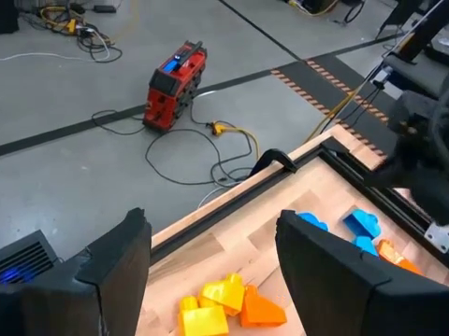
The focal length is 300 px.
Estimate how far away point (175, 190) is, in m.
1.64
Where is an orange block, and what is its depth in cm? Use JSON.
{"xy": [262, 314], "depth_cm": 45.1}
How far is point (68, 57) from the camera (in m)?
2.15
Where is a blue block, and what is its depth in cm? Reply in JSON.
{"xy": [359, 220], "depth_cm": 62.2}
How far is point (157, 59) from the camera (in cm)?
240.4
